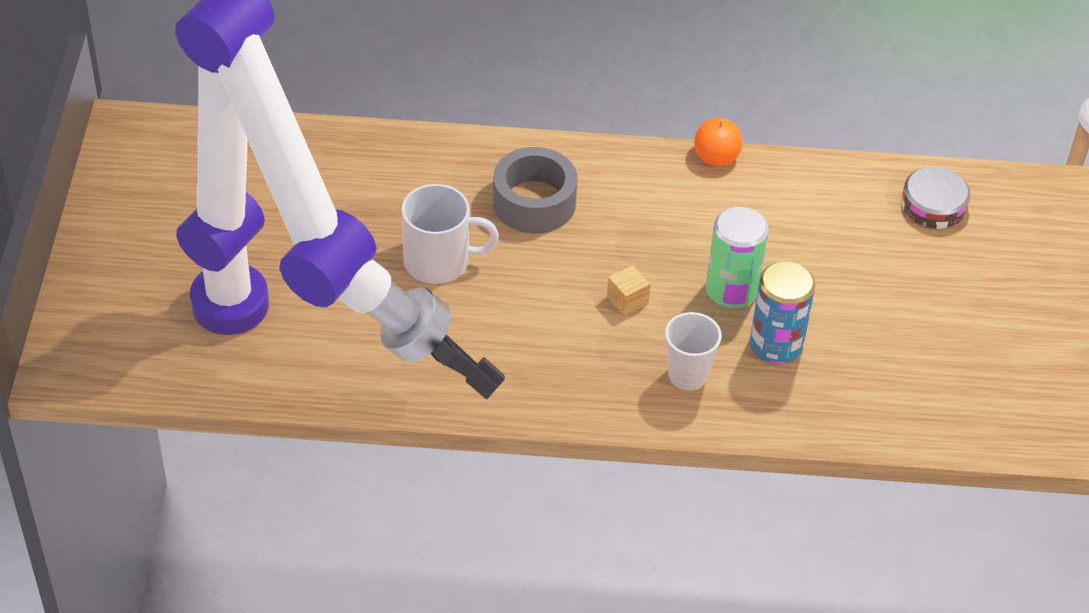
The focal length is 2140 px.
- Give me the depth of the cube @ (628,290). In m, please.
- Around 2.62 m.
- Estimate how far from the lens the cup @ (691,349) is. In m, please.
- It's about 2.58 m away.
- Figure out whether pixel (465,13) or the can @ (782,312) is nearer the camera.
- The nearer one is the can @ (782,312).
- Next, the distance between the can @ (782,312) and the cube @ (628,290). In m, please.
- About 0.20 m.
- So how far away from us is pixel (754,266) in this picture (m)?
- I'd say 2.60 m.
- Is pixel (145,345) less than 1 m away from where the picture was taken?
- No
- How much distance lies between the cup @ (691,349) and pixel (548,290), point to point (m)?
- ~0.20 m
